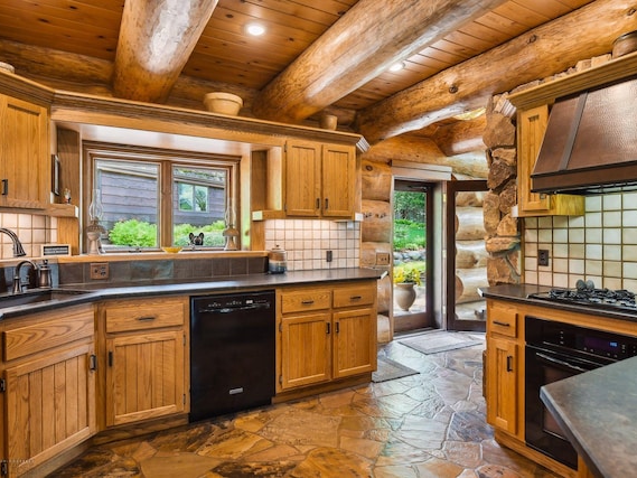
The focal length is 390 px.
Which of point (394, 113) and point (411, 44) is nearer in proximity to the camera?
point (411, 44)

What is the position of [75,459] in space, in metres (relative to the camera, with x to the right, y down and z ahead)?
(-1.41, 1.28, 2.26)

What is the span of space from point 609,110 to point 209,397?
9.88 feet

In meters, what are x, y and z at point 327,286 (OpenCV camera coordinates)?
(0.07, 0.38, 3.11)

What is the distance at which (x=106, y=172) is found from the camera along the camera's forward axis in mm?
3211

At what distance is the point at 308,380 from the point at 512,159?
2.30 metres

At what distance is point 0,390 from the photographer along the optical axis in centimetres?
183

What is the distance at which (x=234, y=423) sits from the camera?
2.69m

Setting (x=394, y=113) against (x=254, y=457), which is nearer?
(x=254, y=457)

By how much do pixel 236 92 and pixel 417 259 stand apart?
3169mm

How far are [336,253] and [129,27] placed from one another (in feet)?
8.44

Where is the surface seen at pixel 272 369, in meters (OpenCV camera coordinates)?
(-0.34, 0.98, 2.90)

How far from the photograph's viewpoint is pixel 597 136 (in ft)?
6.83

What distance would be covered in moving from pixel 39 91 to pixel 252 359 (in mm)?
2250

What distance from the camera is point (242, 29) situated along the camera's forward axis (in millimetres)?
2674

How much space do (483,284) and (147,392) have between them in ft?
14.9

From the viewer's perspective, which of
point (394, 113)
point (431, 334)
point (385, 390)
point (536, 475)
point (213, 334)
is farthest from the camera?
point (431, 334)

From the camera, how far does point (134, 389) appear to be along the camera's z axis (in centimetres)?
246

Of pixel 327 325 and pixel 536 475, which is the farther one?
pixel 327 325

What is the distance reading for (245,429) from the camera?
2.62 m

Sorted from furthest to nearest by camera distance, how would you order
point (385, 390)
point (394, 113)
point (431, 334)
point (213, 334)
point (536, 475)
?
point (431, 334) → point (394, 113) → point (385, 390) → point (213, 334) → point (536, 475)

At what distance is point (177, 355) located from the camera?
102 inches

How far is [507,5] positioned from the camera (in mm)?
2388
